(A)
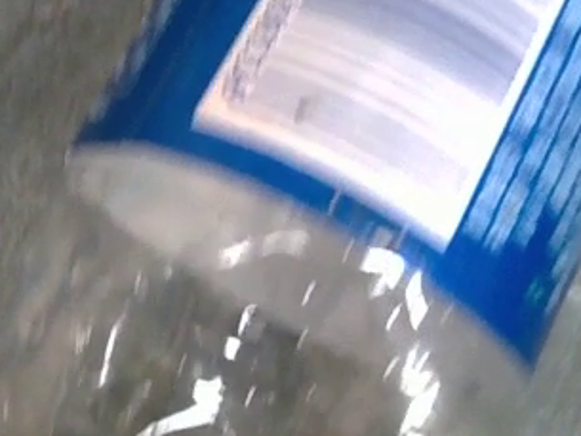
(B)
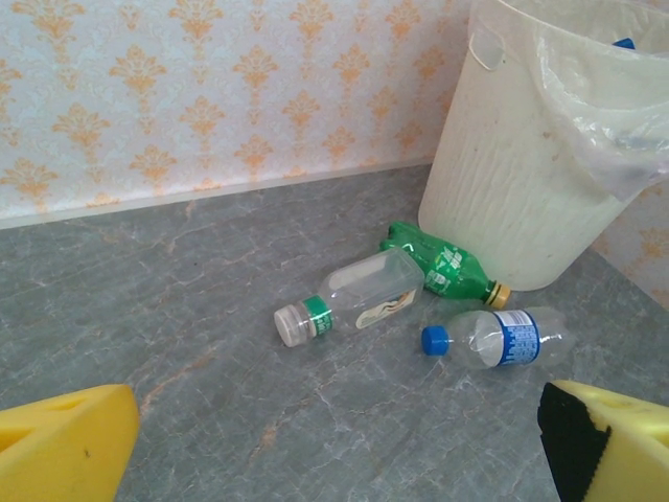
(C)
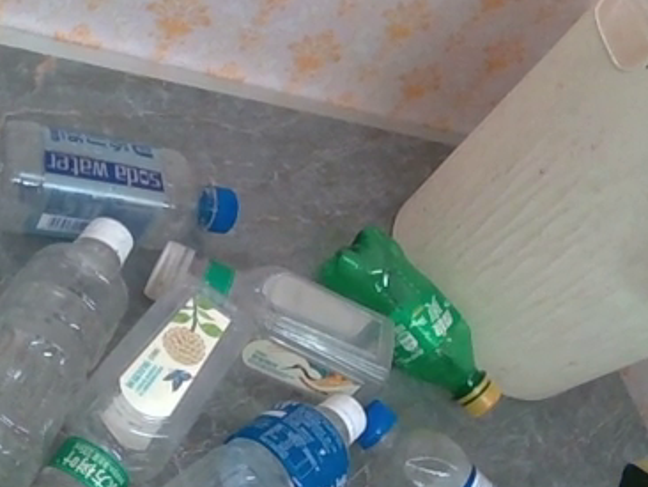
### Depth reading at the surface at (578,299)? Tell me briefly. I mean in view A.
I'd say 128 mm.

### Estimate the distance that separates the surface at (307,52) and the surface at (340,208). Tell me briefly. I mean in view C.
They're about 162 mm apart.

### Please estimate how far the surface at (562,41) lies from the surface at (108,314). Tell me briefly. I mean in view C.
Looks like 373 mm.

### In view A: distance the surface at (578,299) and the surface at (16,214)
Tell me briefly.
About 90 mm, straight-line.

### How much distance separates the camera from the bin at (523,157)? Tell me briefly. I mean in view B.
Looks like 411 mm.

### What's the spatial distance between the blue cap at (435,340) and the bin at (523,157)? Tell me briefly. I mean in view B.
204 mm

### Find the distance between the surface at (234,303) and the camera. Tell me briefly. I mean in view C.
I'd estimate 429 mm.

